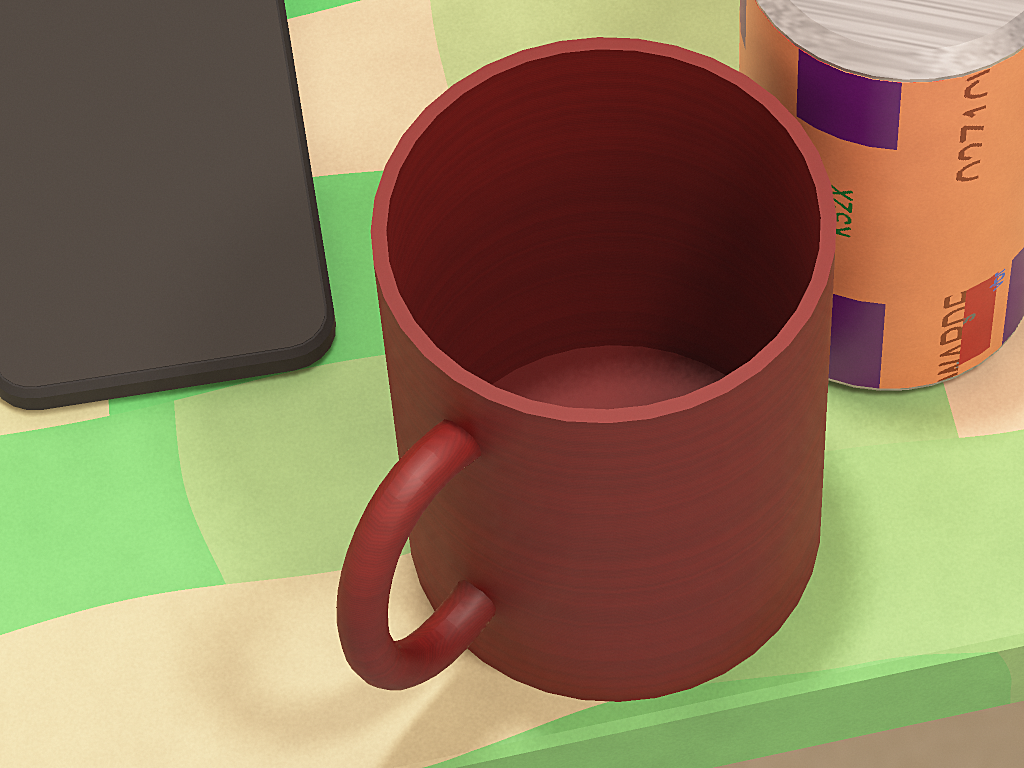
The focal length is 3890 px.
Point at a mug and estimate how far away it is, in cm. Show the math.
Pixel: (597, 296)
Edges: (386, 357), (827, 380)
Apparent span = √((827 − 386)² + (380 − 357)²) = 442 px
Physical span ≈ 8.7 cm
Distance from the camera = focal length × physical span / apparent span = 3890 × 8.7 / 442 = 76.6 cm
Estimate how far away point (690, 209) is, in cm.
80.2
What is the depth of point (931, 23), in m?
0.750
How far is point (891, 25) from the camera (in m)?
0.750
